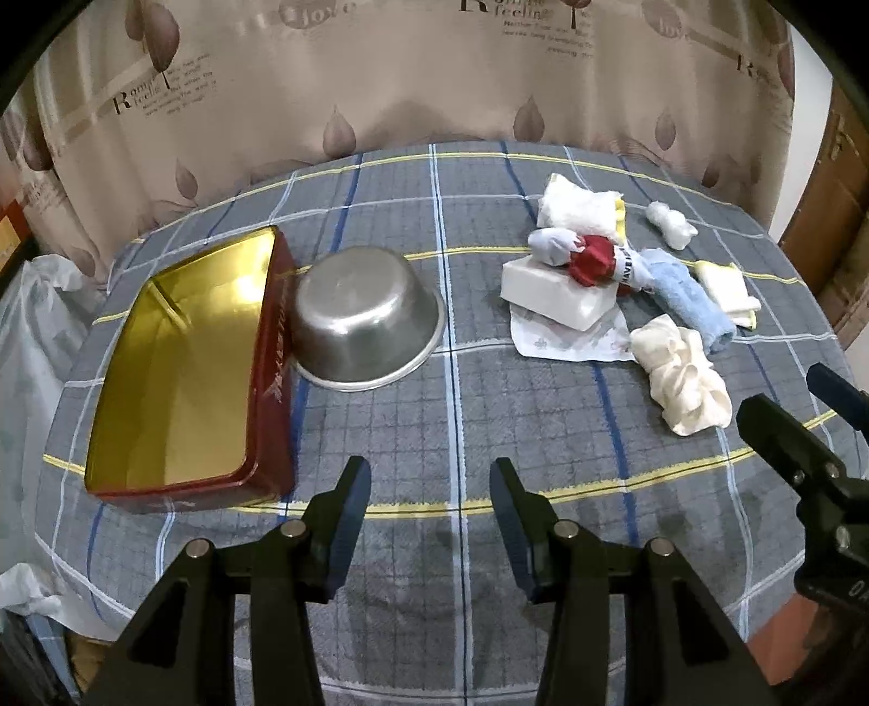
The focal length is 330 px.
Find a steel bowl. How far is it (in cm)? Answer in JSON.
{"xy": [366, 322], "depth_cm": 20.7}
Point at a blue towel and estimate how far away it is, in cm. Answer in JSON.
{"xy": [680, 295], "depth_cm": 21.5}
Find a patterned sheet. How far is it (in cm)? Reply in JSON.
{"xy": [429, 618], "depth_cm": 14.1}
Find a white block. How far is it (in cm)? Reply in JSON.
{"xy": [541, 288], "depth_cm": 20.8}
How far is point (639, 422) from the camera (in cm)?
19.1
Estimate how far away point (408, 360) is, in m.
0.229
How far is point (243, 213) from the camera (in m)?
0.378
